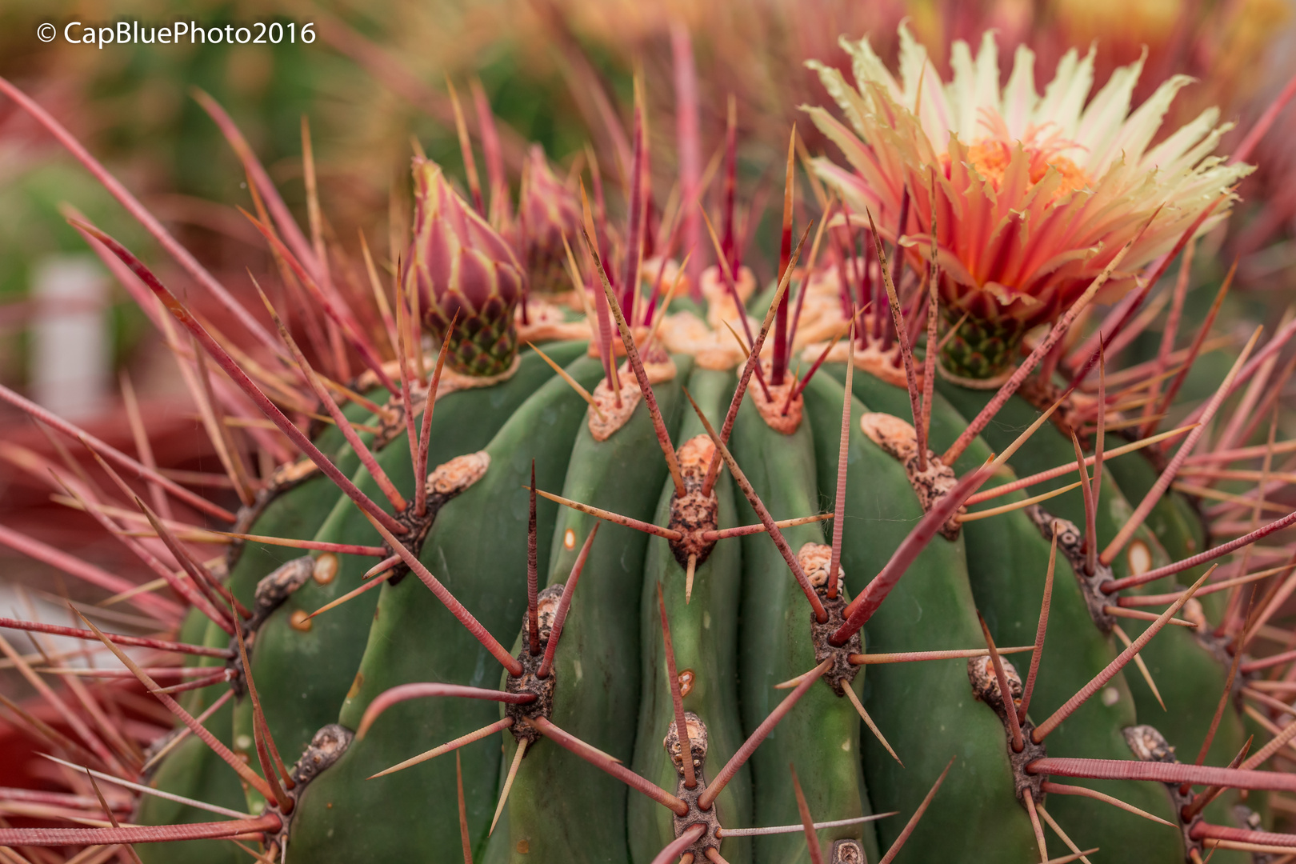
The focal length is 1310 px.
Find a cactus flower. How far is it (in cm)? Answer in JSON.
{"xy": [1019, 183], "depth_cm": 16.8}
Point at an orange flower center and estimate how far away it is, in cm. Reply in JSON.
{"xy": [1037, 165], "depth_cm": 18.1}
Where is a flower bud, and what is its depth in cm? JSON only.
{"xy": [462, 276], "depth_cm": 18.7}
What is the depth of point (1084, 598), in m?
0.182
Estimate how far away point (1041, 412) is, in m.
0.199
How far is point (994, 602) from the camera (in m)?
0.183
